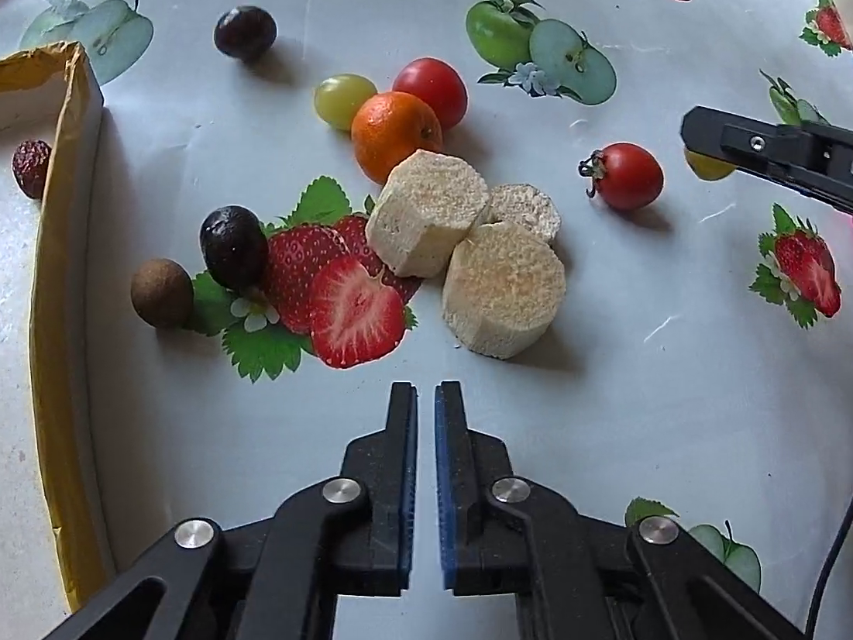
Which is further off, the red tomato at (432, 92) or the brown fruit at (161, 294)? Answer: red tomato
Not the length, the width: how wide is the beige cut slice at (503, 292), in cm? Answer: 3.8
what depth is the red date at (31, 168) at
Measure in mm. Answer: 137
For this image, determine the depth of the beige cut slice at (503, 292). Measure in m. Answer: 0.149
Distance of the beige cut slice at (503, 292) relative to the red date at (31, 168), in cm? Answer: 18.6
